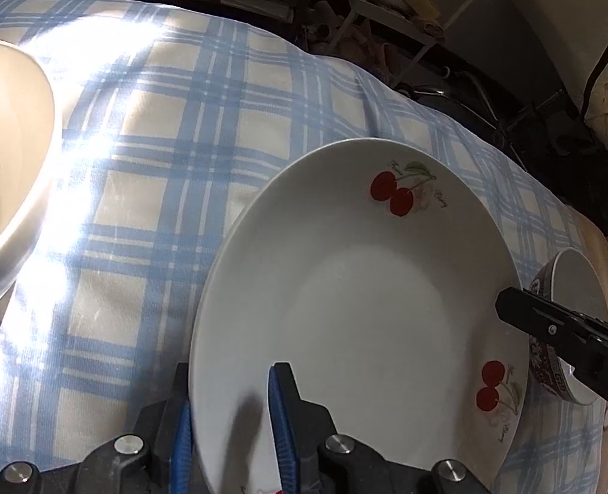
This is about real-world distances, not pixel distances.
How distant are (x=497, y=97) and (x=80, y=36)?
1.50 m

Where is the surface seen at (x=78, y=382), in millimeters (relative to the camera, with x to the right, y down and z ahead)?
(-85, 51, 115)

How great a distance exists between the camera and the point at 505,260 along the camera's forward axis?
185mm

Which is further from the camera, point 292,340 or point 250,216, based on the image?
point 292,340

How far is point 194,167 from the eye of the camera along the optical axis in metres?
0.17

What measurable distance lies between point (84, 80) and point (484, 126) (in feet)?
3.66

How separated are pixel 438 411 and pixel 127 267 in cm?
16.5

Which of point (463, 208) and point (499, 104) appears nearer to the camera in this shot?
point (463, 208)

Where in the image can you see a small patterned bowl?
(578,285)

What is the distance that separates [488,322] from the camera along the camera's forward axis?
0.619ft

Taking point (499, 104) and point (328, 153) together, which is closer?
point (328, 153)

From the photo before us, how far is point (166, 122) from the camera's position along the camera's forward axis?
0.17 meters

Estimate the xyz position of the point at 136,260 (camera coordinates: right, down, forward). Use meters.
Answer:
(-0.069, 0.005, 0.142)

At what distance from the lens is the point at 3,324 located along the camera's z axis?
4.33 inches

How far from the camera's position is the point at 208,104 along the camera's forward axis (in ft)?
0.61

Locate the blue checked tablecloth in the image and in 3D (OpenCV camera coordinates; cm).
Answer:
(144, 177), at (-7.2, -3.3, 15.7)

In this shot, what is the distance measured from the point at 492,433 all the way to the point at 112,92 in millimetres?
274

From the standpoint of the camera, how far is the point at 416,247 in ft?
0.60

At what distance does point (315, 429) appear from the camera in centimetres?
8.4

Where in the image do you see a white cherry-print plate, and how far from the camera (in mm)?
(366, 321), 163 mm
